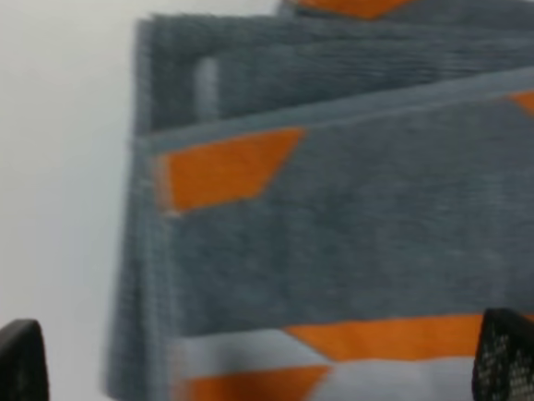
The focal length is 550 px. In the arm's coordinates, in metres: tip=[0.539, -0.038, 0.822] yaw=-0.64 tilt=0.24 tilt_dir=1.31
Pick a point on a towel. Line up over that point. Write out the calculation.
Towel: pixel (332, 222)
Spot straight below the gripper: (271, 257)
Offset right in the picture ≈ 0.022 m
Offset up in the picture ≈ 0.014 m
Picture right, in the arm's axes = (cos(yaw), sin(yaw)) = (cos(-0.64), sin(-0.64)) = (0.802, -0.597)
Picture up, in the arm's axes = (-sin(yaw), cos(yaw)) = (0.597, 0.802)
Move = offset right × picture right + offset up × picture up = 0.022 × (0.802, -0.597) + 0.014 × (0.597, 0.802) = (0.026, -0.002) m
Target = tip + move = (0.539, -0.038) + (0.026, -0.002) = (0.565, -0.040) m
Distance to move = √(0.026² + (-0.002)²) = 0.026 m
Lined up to begin with (within 0.02 m)? 0.026 ≥ 0.02, so no
